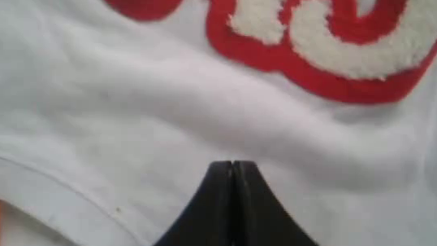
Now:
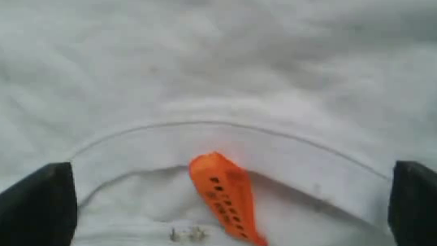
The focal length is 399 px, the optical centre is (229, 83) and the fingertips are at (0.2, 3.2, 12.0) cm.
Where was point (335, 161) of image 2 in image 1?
[76, 200]
